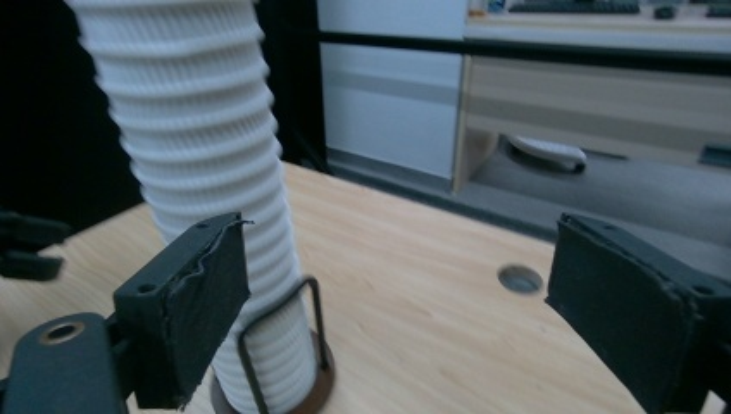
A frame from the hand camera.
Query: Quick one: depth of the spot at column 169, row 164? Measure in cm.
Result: The spot at column 169, row 164 sits about 17 centimeters away.
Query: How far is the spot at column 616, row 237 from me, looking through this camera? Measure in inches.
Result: 3 inches.
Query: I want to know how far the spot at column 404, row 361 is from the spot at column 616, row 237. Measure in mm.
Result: Around 298 millimeters.
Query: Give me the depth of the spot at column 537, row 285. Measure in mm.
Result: It's roughly 417 millimeters from the lens.
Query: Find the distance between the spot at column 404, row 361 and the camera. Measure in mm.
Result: The camera is 343 millimeters from the spot at column 404, row 361.
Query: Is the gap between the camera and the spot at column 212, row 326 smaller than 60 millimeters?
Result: no
